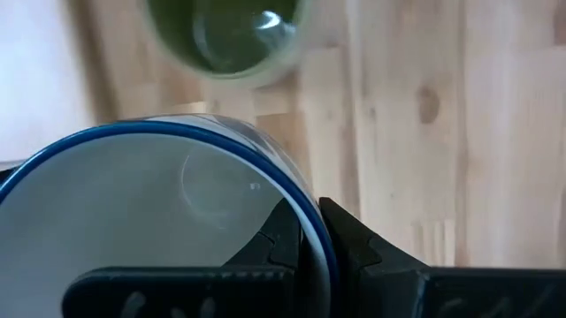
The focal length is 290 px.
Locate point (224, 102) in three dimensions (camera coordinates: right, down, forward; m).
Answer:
(-0.055, -0.053, 0.257)

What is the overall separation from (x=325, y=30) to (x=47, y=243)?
0.755 ft

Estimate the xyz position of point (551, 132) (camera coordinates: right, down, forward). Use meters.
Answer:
(0.232, -0.025, 0.247)

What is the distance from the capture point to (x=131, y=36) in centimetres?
24.9

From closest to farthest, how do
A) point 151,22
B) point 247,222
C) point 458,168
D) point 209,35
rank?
1. point 247,222
2. point 151,22
3. point 209,35
4. point 458,168

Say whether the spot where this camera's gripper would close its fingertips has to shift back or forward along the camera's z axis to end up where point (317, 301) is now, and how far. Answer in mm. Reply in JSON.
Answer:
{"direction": "back", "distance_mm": 35}

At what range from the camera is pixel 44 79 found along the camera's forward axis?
216 mm

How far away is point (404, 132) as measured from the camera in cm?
25.4

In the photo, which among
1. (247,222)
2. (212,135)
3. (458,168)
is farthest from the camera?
(458,168)

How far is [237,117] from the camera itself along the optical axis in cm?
26.0

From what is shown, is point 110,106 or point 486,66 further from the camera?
point 110,106

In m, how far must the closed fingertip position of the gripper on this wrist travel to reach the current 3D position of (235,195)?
0.046

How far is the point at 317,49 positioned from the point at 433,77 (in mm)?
103

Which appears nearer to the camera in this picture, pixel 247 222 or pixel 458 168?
pixel 247 222

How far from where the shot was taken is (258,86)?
9.94 inches

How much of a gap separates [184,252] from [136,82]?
0.622 ft

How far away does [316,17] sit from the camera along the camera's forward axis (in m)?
0.238

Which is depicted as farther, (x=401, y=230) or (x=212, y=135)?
(x=401, y=230)

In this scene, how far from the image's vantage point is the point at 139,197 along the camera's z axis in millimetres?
123

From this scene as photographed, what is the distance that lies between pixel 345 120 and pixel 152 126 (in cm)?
20.8

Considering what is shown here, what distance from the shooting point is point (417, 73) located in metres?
0.243

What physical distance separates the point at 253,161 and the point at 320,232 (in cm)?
2.5

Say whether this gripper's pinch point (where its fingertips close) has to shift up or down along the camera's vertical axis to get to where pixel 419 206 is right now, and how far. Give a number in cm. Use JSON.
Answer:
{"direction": "down", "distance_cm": 2.3}

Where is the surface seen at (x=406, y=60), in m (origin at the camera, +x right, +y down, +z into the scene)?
(0.103, -0.086, 0.241)

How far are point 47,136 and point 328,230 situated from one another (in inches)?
9.86

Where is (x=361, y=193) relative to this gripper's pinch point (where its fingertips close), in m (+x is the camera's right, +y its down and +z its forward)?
(0.061, 0.010, 0.159)

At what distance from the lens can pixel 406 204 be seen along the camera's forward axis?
26.8cm
